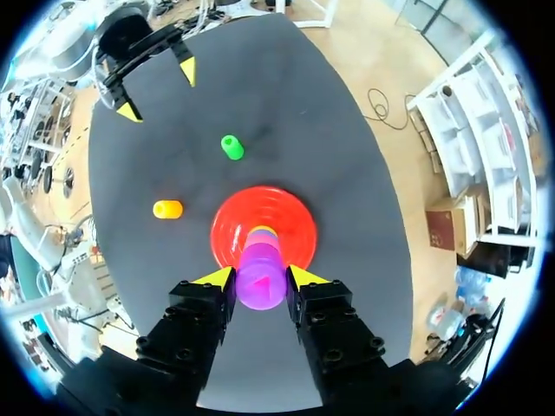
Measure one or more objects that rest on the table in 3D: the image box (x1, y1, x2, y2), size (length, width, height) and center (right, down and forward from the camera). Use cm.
1. green plastic cup: [221, 135, 245, 160]; [2.8, 2.8, 5.0]; [-6.6, -9.3, 27.1] cm
2. yellow plastic cup: [153, 200, 184, 219]; [3.2, 3.1, 5.4]; [-18.0, 0.5, 27.3] cm

